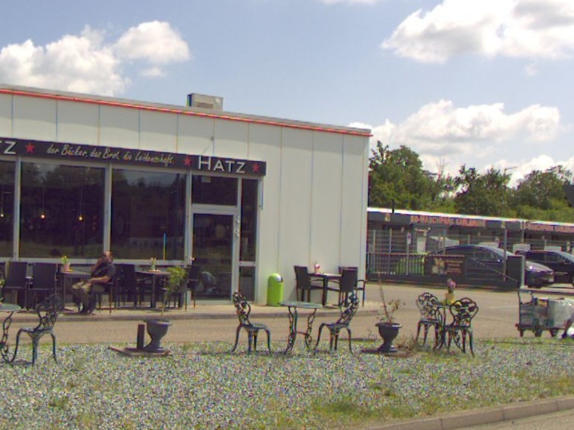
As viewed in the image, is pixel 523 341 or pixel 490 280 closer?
pixel 523 341

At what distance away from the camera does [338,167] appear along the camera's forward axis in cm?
2125

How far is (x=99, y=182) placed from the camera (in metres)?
16.7

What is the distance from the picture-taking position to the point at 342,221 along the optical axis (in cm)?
2134

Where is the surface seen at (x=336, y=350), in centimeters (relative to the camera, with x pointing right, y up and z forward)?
(63, -179, 1112)

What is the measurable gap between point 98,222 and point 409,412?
10.4 m

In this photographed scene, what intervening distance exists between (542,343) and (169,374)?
25.7 ft

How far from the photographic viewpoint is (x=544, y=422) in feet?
26.8

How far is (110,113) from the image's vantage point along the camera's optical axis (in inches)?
669

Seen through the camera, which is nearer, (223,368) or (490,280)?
(223,368)

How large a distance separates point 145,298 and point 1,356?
9.14 m

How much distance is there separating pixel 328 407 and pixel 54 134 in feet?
34.5

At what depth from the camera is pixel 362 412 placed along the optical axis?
7508 mm

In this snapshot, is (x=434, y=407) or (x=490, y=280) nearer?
(x=434, y=407)

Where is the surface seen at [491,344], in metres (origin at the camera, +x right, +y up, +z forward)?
(3.14, -2.00, 13.56)

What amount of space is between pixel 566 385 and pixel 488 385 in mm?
1085

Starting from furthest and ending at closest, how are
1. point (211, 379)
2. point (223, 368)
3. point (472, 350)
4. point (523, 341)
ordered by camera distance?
1. point (523, 341)
2. point (472, 350)
3. point (223, 368)
4. point (211, 379)

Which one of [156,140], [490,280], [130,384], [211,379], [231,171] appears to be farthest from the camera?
[490,280]

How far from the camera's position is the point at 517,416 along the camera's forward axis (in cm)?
855

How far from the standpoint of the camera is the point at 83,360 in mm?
8654

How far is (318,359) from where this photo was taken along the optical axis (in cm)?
1031

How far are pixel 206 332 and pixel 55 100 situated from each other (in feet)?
20.2

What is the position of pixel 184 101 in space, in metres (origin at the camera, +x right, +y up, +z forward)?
(-2.69, 2.83, 20.51)
